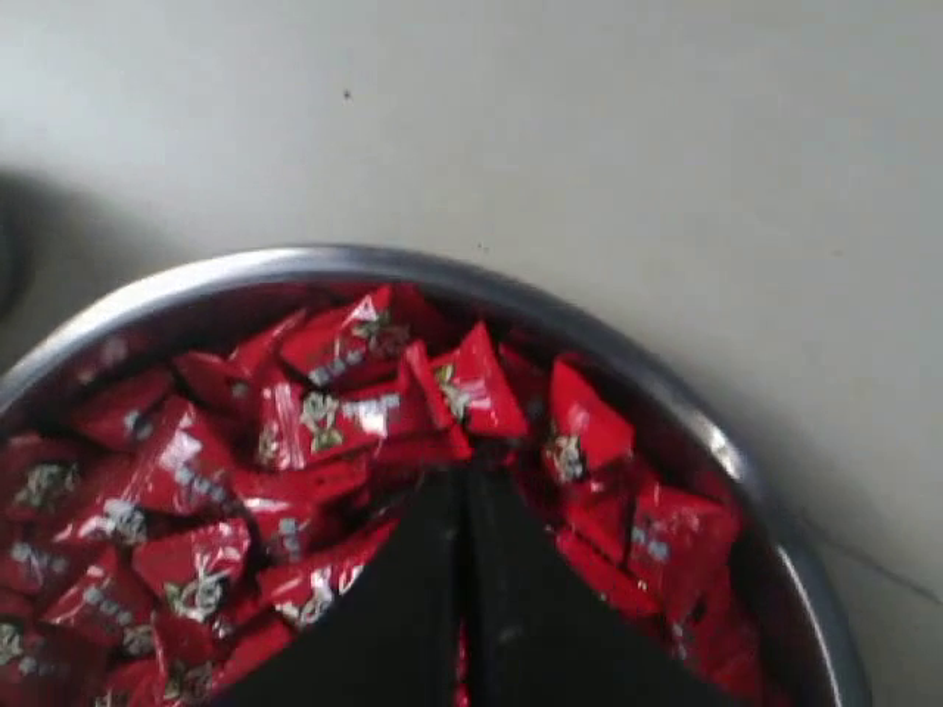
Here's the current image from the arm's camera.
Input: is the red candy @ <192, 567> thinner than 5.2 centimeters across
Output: yes
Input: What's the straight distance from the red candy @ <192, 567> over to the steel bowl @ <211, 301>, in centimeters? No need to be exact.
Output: 7 centimeters
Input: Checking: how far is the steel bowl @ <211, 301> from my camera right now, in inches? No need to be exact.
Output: 7 inches
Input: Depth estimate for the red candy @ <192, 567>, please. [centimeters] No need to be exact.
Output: 18 centimeters
